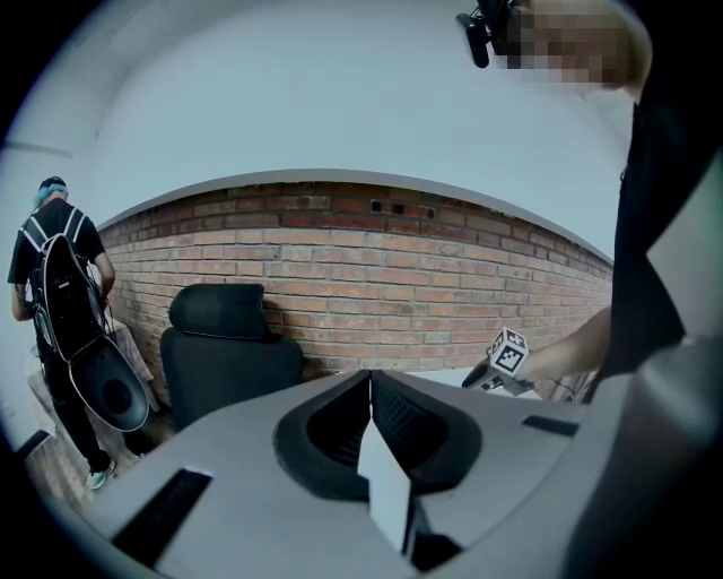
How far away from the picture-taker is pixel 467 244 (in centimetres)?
58.1

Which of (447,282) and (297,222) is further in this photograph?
(447,282)

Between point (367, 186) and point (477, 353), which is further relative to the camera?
point (477, 353)

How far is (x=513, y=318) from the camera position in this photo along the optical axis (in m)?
0.653

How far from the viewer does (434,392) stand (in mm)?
73

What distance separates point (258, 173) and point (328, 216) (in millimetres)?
253

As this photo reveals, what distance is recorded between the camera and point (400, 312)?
61.8 cm

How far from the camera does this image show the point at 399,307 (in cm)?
61.4

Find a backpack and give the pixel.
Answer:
(62,318)

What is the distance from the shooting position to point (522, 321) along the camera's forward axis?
66.1 cm

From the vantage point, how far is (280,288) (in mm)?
580

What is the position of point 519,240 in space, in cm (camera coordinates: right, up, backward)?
(68.1, 21.3, -58.3)

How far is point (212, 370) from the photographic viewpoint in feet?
1.264

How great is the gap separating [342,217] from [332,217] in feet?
0.112

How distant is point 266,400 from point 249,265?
25.05 inches

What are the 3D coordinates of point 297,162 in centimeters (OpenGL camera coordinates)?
(-17.5, 33.4, -37.4)

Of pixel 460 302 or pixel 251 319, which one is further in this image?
pixel 460 302

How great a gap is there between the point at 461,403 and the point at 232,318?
0.544 meters
